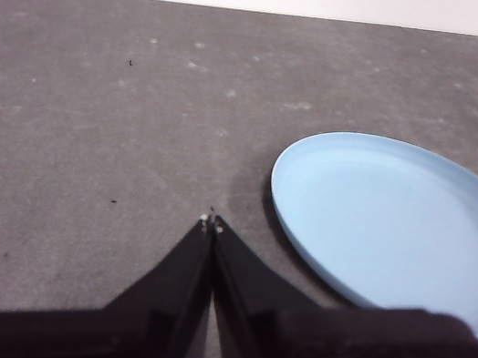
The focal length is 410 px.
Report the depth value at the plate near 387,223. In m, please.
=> around 0.321 m
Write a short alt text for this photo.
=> A light blue plate-like object on a dark, speckled surface, with black gripper fingers in the foreground.
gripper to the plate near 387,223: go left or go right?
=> right
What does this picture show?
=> It shows a smooth, pale blue, rounded dish at the right on a worn brownish-grey surface, with a dark gripper at the bottom edge.
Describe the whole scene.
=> A light blue dish with a rounded rim sits on a dark brownish-grey surface marked with small specks and pale scuffs, and it is cut off by the right edge of the photo. Blurry black gripper fingers come together at the bottom, and a pale strip runs along the top edge. The rest of the surface is mostly empty.
